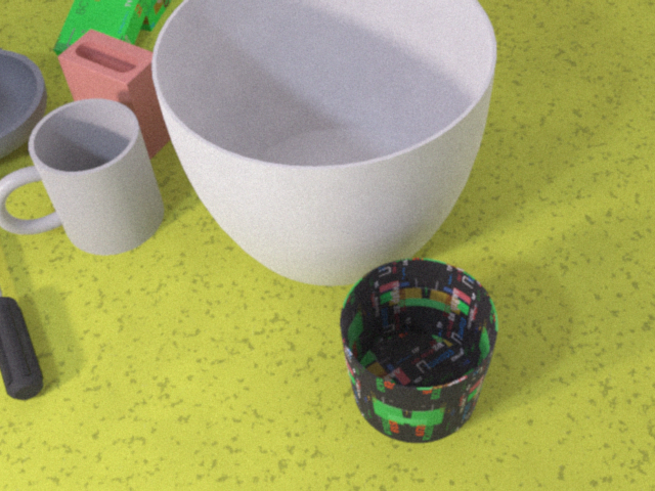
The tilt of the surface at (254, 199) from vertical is 3°.
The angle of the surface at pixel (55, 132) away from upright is 0°.
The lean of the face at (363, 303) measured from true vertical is 3°.
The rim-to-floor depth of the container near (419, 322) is 6.7 cm.
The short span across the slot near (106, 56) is 1.7 cm.
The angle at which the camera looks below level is 51°.
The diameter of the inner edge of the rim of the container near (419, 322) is 7.9 cm.
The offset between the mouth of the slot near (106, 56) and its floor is 1.2 cm.
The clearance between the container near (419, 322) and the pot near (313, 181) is 1.7 cm.
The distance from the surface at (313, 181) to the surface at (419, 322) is 12.8 cm.
